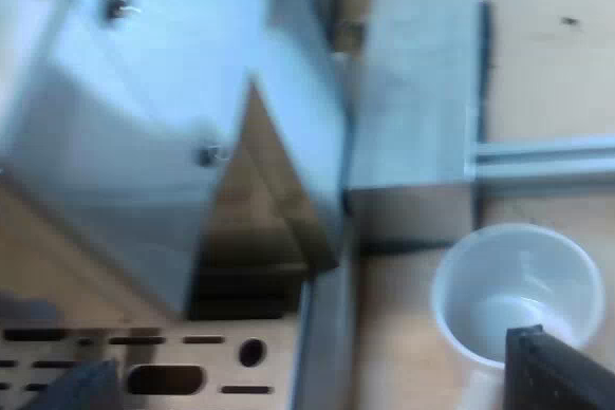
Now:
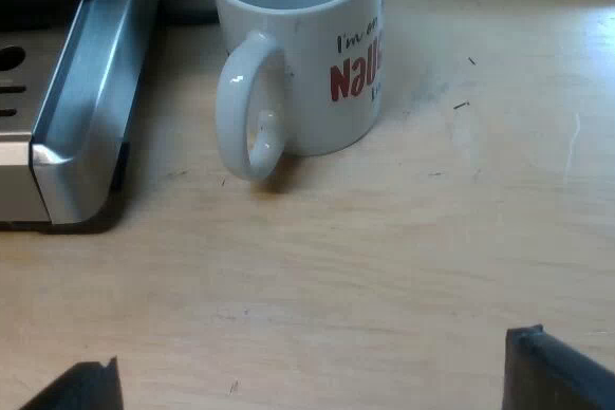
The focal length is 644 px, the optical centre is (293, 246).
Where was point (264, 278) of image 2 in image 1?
out of view
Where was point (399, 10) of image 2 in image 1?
[589, 236]
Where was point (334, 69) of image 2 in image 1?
hidden
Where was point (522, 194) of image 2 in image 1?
out of view
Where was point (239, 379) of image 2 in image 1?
out of view
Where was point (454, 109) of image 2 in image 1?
out of view
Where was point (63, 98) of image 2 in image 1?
[304, 399]
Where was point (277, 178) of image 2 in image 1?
out of view
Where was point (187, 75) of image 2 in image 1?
[388, 314]
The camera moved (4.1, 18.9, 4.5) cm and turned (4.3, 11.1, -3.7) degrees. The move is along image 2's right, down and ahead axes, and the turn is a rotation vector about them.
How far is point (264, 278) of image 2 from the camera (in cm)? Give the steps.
Match in image 1: out of view, so can't triangulate
Depth by eye: about 31.8 cm
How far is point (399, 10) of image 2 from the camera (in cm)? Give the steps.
Match in image 1: (589, 236)
Lens distortion: small
Corrected for the turn = (589, 236) rotated by (-4.3, -11.1, 3.7) degrees = (448, 298)
Shift in y = 298 - 10 = 288 px
Pixels from centre = 298 - 246 = 52 px
Depth = (focal length * move down - pixels from centre * move ahead) / shift = (644 * 18.9 - 52 * 4.5) / 288 = (12171.6 - 234) / 288 = 11937.6 / 288 = 41.5 cm
